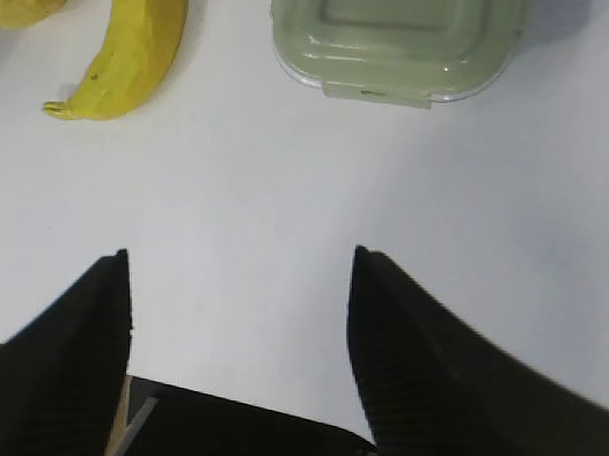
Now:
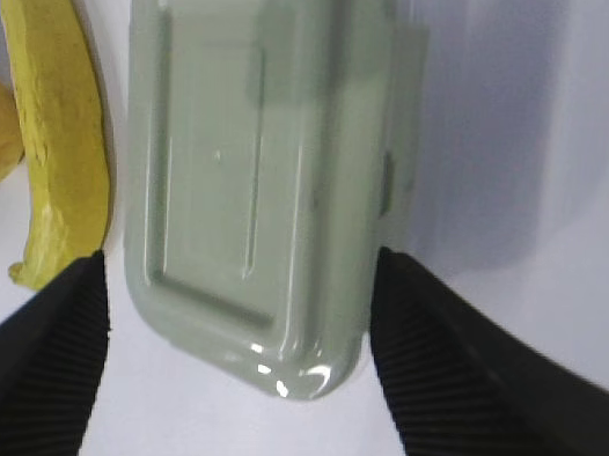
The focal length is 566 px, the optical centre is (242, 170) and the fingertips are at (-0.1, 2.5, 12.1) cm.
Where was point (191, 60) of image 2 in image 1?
out of view
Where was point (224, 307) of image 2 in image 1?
[394, 28]
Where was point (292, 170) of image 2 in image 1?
out of view
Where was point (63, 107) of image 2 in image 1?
out of view
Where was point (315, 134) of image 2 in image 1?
out of view
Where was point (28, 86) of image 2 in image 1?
out of view
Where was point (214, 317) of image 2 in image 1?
[383, 38]
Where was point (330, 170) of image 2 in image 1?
out of view
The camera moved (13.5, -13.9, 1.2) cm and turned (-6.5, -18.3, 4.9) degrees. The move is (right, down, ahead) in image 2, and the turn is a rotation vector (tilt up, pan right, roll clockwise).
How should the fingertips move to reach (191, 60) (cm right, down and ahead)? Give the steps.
Match in image 1: out of view, so can't triangulate
Estimated depth ≈ 18.8 cm
Right of the camera = (x - centre x) · depth / focal length = (191 - 242) · 18.8 / 566 = -1.7 cm
Down from the camera = (y - centre y) · depth / focal length = (60 - 170) · 18.8 / 566 = -3.7 cm
Offset = (right, down, depth) - fingertips = (-1.7, -3.7, 18.8) - (-0.1, 2.5, 12.1) = (-1.6, -6.2, 6.7) cm
Between the fingers? no
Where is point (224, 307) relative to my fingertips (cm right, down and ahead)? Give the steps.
Match in image 1: (394, 28)
Lens distortion: small
With the camera's turn undone = (394, 28) rotated by (6.5, 18.3, -4.9) degrees = (606, -95)
Disparity in y = -95 - 307 = -402 px
Pixels from centre = -95 - 170 = -265 px
Depth = (focal length · move down - pixels from centre · move ahead) / disparity = (566 · (-13.9) - (-265) · 1.2) / (-402) = (-7867.4 - (-318)) / (-402) = -7549.4 / (-402) = 18.8 cm
Right of the camera = (x - centre x) · depth / focal length = (224 - 242) · 18.8 / 566 = -0.6 cm
Down from the camera = (y - centre y) · depth / focal length = (307 - 170) · 18.8 / 566 = 4.6 cm
Offset = (right, down, depth) - fingertips = (-0.6, 4.6, 18.8) - (-0.1, 2.5, 12.1) = (-0.5, 2.1, 6.7) cm
Between the fingers? no
